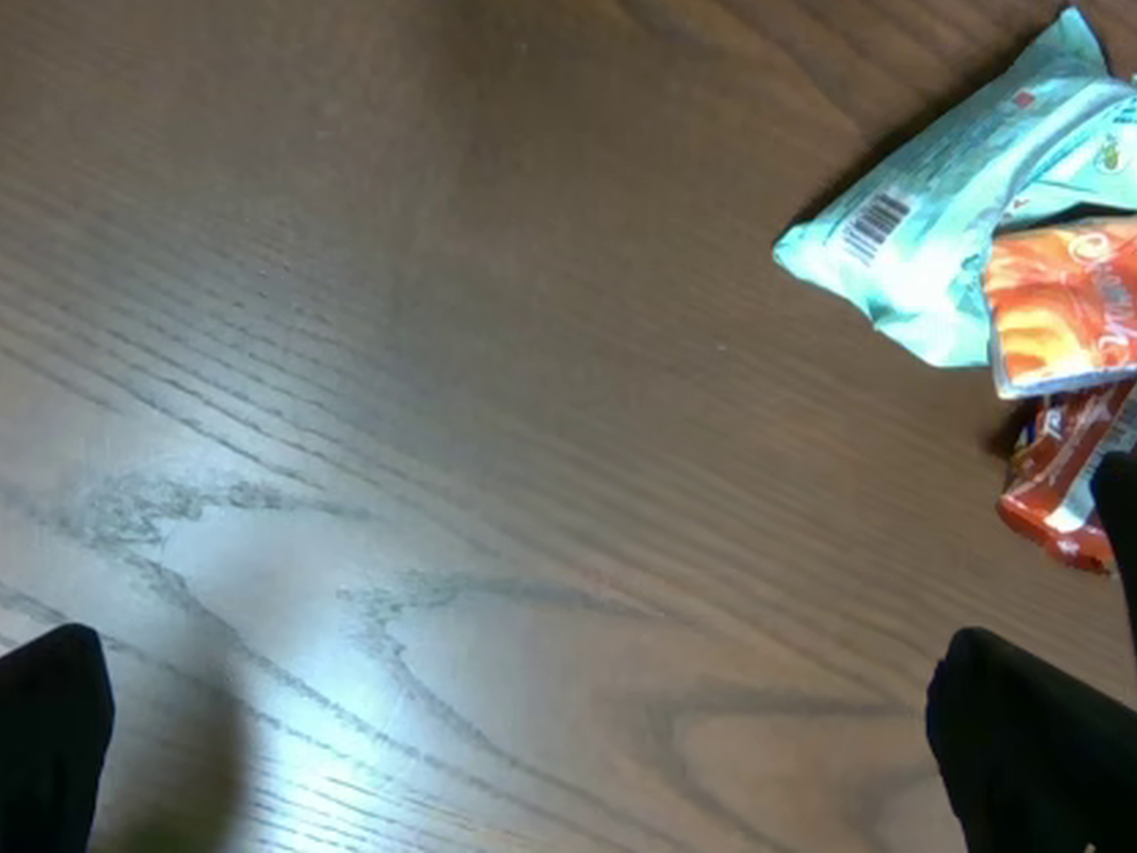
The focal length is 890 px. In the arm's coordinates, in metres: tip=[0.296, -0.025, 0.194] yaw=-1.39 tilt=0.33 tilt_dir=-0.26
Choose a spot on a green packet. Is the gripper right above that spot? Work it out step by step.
Green packet: at (1048, 146)
Going straight down, the gripper lands at: (425, 370)
Error right in the image ≈ 0.182 m
Error up in the image ≈ 0.074 m
Image right, in the arm's axes = (cos(yaw), sin(yaw)) = (cos(-1.39), sin(-1.39)) = (0.180, -0.984)
Image up, in the arm's axes = (-sin(yaw), cos(yaw)) = (0.984, 0.180)
Move = error right * image right + error up * image up = 0.182 * (0.180, -0.984) + 0.074 * (0.984, 0.180) = (0.106, -0.166) m
Target = tip + move = (0.296, -0.025) + (0.106, -0.166) = (0.402, -0.191) m
Distance to move = sqrt(0.106^2 + (-0.166)^2) = 0.197 m
Lined up (within 0.02 m)? 0.197 >= 0.02, so no
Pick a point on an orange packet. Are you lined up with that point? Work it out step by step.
Orange packet: at (1121, 293)
Going straight down, the gripper lands at: (425, 370)
Error right in the image ≈ 0.211 m
Error up in the image ≈ 0.031 m
Image right, in the arm's axes = (cos(yaw), sin(yaw)) = (cos(-1.39), sin(-1.39)) = (0.180, -0.984)
Image up, in the arm's axes = (-sin(yaw), cos(yaw)) = (0.984, 0.180)
Move = error right * image right + error up * image up = 0.211 * (0.180, -0.984) + 0.031 * (0.984, 0.180) = (0.068, -0.202) m
Target = tip + move = (0.296, -0.025) + (0.068, -0.202) = (0.364, -0.227) m
Distance to move = sqrt(0.068^2 + (-0.202)^2) = 0.213 m
Lined up (within 0.02 m)? 0.213 >= 0.02, so no
